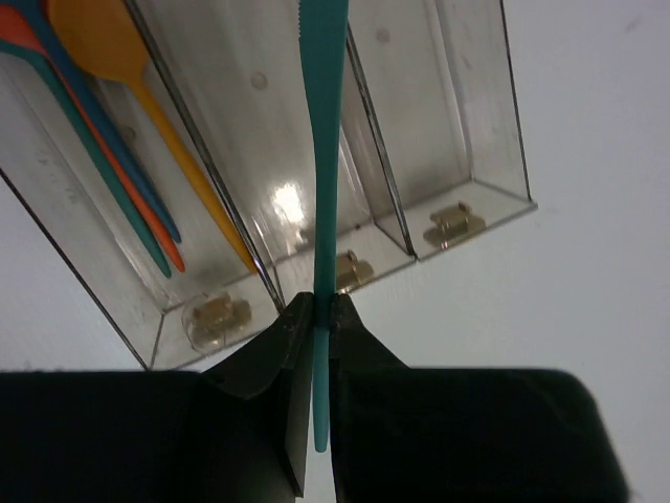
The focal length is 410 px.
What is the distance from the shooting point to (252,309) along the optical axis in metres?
0.24

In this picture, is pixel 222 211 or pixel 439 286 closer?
pixel 222 211

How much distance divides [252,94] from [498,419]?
23.4cm

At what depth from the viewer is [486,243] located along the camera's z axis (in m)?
0.32

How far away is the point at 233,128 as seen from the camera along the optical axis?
9.30 inches

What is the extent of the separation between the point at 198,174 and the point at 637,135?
32.4cm

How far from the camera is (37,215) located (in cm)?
23.1

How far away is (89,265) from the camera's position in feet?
0.82

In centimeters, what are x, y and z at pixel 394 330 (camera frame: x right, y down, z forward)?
(4.5, 5.9, 32.7)

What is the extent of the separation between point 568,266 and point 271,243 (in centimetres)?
25.4

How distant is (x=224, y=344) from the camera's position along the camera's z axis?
0.22m

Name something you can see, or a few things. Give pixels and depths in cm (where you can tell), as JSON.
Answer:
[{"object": "orange spoon", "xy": [99, 47], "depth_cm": 19.3}, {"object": "teal utensil", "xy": [325, 127], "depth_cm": 12.4}, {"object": "clear bins", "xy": [461, 106]}]

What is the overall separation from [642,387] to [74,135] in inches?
22.29

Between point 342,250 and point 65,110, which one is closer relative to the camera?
point 65,110

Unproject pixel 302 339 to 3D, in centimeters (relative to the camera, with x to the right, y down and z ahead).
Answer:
(-0.9, 2.1, 10.7)

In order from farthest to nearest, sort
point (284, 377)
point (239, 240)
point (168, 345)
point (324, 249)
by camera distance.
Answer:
point (239, 240) → point (168, 345) → point (324, 249) → point (284, 377)

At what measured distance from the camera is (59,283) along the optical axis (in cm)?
25.0

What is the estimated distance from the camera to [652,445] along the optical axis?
0.50m
